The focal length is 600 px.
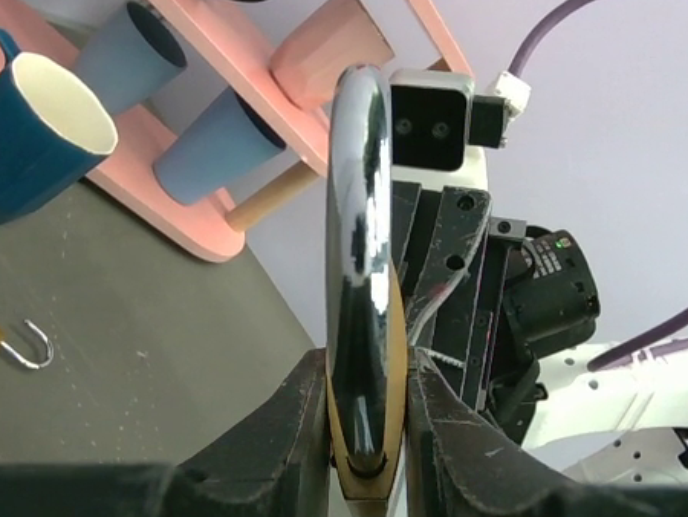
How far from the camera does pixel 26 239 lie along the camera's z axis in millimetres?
482

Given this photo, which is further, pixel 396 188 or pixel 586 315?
pixel 586 315

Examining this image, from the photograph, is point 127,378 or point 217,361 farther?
point 217,361

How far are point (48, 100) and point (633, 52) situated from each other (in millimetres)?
642

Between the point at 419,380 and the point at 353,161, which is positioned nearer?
the point at 353,161

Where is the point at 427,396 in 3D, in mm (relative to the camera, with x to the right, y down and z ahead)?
(15, 25, 105)

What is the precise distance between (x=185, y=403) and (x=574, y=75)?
59.2cm

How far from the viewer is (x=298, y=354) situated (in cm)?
77.3

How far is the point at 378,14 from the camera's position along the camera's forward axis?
31.08 inches

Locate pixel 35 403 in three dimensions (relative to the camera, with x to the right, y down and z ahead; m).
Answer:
(-0.207, 0.097, 0.401)

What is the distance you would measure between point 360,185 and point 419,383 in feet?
0.16

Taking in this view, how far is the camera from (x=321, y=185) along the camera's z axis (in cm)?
83.8

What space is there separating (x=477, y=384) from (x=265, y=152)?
435mm

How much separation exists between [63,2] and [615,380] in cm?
69.5

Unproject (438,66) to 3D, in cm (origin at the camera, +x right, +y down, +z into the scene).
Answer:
(10.0, -20.3, 64.0)

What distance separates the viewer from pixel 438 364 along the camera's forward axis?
24.6 cm

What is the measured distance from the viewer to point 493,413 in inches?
14.03

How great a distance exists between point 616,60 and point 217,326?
0.57 metres

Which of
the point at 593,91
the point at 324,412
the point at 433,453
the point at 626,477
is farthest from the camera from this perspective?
the point at 593,91

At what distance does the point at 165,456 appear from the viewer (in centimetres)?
47.3

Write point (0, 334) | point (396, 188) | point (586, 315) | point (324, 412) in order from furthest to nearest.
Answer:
point (0, 334)
point (586, 315)
point (396, 188)
point (324, 412)

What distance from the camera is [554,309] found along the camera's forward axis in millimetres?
326

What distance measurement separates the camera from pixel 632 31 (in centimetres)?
71.3
